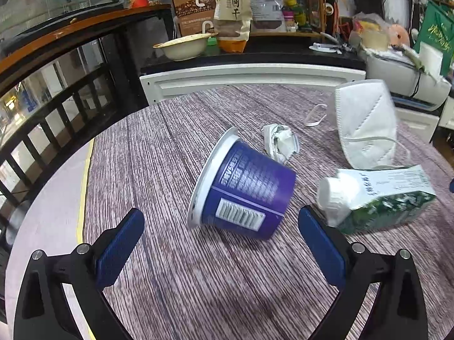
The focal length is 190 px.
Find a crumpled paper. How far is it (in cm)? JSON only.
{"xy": [280, 141], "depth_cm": 21.6}
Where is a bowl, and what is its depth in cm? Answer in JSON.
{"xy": [182, 45], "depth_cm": 52.3}
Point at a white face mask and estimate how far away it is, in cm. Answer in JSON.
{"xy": [366, 125], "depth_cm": 16.5}
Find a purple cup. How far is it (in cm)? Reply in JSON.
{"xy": [242, 191], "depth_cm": 11.9}
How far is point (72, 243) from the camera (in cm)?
16.7
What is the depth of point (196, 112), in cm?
34.6
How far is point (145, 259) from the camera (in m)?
0.154
